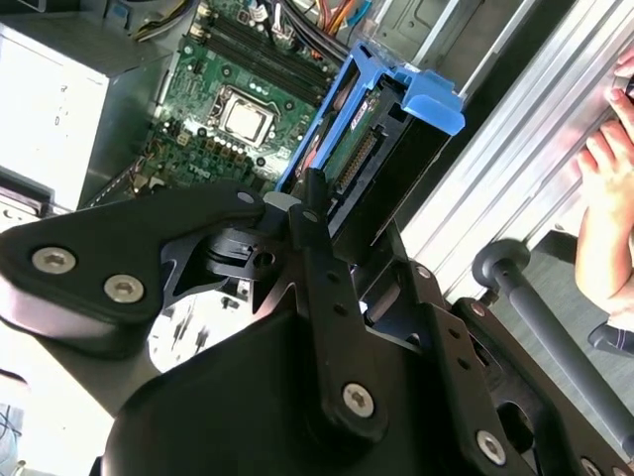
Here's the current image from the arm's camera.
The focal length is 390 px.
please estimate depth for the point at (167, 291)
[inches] Around 3.7 inches.
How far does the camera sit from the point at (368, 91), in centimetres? 14.1 centimetres from the camera.
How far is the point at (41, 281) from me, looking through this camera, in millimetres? 61 millimetres.
